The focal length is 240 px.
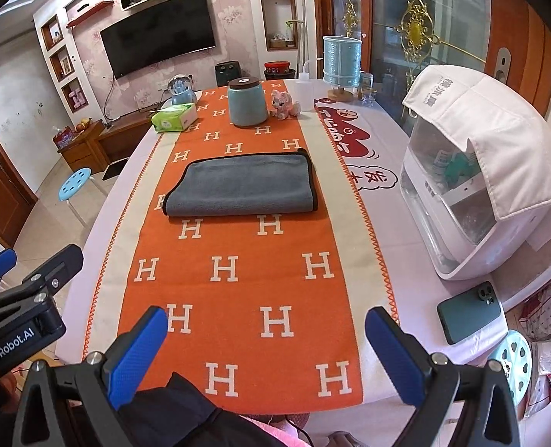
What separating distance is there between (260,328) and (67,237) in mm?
2201

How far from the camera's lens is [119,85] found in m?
1.791

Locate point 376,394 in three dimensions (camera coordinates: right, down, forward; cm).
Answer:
(13.8, 22.4, 23.0)

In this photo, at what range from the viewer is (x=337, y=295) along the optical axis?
33.0cm

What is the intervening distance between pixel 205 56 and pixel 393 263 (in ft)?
7.784

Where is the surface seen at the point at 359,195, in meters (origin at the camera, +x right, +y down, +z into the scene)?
(0.171, -0.058, 0.457)

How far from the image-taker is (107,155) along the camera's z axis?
2062 millimetres

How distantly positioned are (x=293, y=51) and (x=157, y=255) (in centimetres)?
216.3

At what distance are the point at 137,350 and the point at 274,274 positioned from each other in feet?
0.955

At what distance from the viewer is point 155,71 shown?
1791mm

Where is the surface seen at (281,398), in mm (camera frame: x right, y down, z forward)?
(10, 223, 242)

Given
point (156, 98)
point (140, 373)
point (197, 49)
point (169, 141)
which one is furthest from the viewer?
point (156, 98)

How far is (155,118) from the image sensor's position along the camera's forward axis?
686 millimetres

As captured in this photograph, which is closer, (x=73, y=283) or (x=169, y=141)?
(x=73, y=283)

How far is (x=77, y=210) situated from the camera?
169.7cm

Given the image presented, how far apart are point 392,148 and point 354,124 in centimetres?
15.2

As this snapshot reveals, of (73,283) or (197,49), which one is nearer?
(73,283)

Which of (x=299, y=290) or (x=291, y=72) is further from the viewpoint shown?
(x=291, y=72)

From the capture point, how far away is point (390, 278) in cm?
33.9

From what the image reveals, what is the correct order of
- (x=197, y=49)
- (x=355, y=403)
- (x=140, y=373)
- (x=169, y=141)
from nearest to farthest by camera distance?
(x=140, y=373) → (x=355, y=403) → (x=169, y=141) → (x=197, y=49)

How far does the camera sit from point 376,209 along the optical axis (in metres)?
0.431

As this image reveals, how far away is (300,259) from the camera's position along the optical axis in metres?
0.374

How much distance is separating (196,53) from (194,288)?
2326 millimetres
